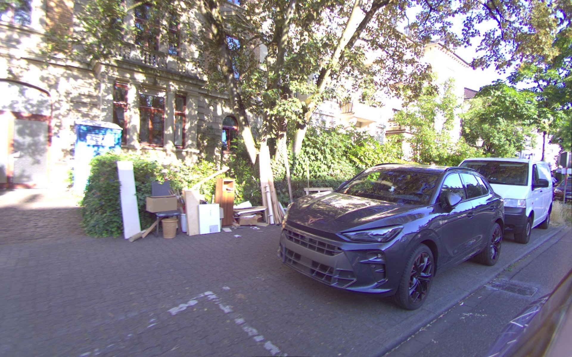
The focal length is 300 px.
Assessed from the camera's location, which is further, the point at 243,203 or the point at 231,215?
the point at 243,203

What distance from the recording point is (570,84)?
9485 mm

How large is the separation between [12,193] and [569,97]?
1925 centimetres

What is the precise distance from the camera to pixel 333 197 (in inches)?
153

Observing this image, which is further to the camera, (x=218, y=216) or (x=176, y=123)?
(x=176, y=123)

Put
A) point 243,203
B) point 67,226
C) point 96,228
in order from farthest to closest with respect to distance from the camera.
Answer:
point 243,203 > point 67,226 > point 96,228

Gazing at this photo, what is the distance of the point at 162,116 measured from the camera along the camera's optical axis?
12440 mm

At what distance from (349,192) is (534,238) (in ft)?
19.3

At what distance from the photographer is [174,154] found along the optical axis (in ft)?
40.7

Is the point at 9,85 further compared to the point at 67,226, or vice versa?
the point at 9,85

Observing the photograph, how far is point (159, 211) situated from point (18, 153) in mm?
8710

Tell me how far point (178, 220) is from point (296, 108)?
11.2 ft

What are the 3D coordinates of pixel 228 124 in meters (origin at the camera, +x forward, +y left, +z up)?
(18.63, 3.42, 3.06)

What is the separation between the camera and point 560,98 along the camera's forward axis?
11260 millimetres

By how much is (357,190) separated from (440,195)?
47.6 inches

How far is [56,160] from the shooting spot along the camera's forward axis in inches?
429

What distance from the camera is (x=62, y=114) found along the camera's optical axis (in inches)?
434

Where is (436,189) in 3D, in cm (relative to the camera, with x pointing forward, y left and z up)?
(377, -197, -18)

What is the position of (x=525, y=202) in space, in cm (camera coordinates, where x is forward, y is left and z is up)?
(643, -528, -58)

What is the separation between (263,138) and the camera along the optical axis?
24.7 feet

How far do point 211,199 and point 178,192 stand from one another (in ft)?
3.09

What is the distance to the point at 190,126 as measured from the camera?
12.8m

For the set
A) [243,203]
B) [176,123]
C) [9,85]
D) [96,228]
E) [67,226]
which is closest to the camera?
[96,228]
